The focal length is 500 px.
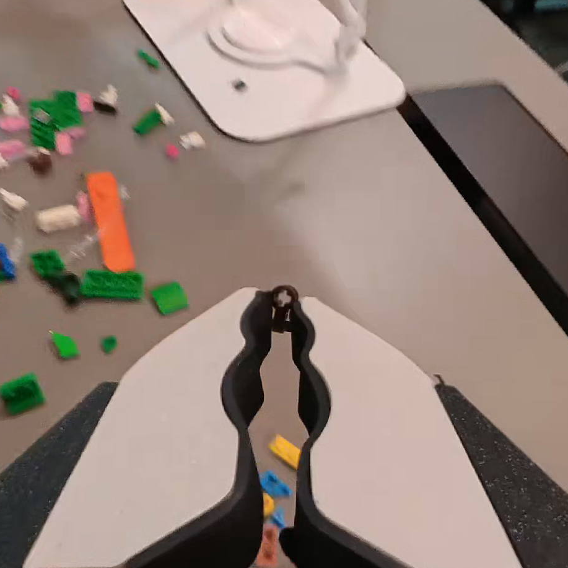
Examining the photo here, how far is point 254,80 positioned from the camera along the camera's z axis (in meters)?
0.409

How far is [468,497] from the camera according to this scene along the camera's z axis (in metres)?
0.070

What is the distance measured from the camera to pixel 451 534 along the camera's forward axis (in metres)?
0.064

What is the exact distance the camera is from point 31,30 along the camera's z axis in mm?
419

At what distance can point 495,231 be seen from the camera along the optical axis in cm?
36.0

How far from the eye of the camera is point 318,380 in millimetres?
94

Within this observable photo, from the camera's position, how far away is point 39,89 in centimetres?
37.6

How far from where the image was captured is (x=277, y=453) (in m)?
0.228

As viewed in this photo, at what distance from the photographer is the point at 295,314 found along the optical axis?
0.118 meters
